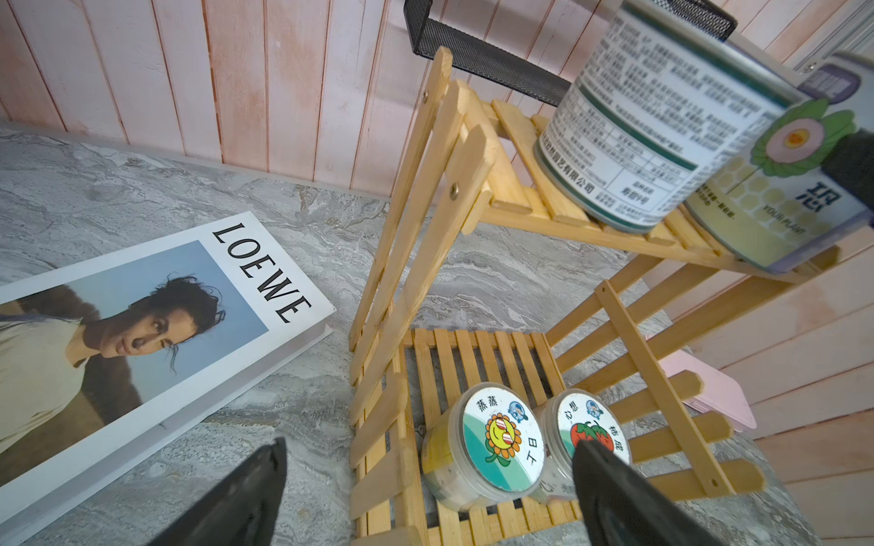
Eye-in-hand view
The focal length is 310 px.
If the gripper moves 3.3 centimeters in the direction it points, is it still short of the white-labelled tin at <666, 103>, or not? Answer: yes
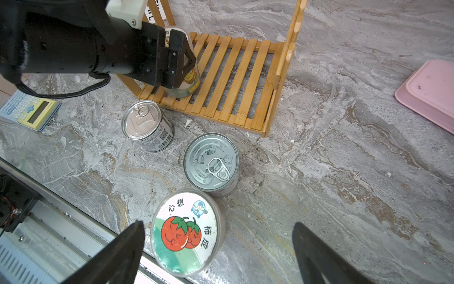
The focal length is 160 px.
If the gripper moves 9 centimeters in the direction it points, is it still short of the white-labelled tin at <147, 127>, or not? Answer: yes
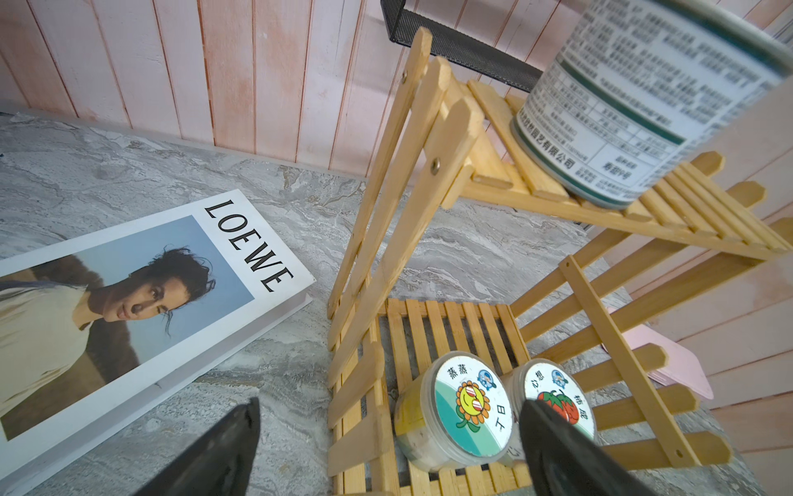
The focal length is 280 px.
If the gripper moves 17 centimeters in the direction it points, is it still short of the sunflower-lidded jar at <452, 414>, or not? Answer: no
